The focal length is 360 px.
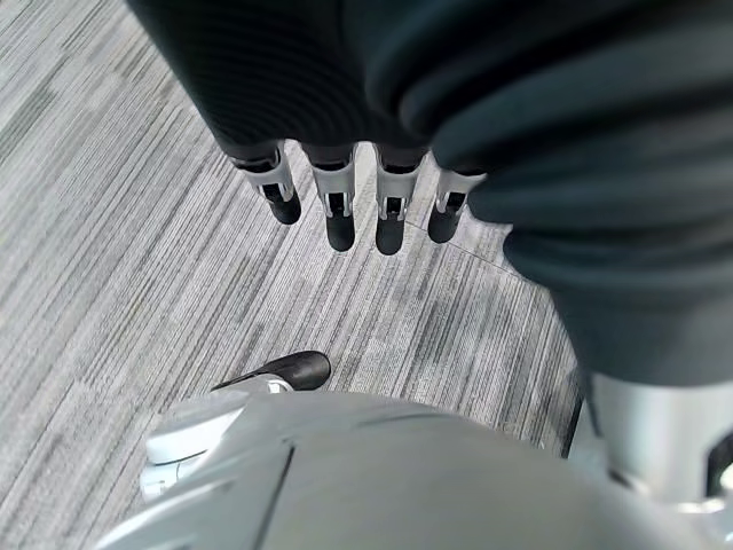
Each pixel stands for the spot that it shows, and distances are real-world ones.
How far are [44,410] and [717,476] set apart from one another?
662mm

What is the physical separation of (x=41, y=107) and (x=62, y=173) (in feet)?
0.358

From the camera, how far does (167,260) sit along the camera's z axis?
21.04 inches

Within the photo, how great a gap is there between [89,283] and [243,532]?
54.9 cm

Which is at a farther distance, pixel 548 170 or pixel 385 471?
pixel 385 471

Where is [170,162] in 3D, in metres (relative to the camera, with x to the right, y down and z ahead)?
(-0.317, -0.207, 0.554)

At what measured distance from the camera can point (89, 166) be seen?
52.9cm

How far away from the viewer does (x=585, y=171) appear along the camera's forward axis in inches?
2.01

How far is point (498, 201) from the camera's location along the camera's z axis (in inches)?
2.48

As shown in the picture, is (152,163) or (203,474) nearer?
(203,474)

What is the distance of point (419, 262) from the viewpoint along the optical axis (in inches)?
24.32

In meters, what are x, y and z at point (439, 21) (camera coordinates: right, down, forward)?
(0.008, -0.036, 0.046)

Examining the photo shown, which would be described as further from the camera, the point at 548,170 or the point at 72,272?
the point at 72,272

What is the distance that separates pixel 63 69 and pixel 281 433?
0.694 m

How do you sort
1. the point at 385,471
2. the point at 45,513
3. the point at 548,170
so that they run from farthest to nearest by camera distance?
the point at 45,513
the point at 385,471
the point at 548,170

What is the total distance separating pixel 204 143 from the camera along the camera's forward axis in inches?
22.37

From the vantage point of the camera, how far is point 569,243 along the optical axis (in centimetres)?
6.1

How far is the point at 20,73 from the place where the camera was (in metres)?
0.522

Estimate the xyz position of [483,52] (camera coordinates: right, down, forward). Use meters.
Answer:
(0.015, -0.033, 0.049)

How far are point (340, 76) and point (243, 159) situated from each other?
0.194 feet

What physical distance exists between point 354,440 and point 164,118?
622 millimetres

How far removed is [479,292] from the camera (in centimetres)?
63.4

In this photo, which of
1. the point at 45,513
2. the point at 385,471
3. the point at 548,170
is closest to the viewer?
the point at 548,170
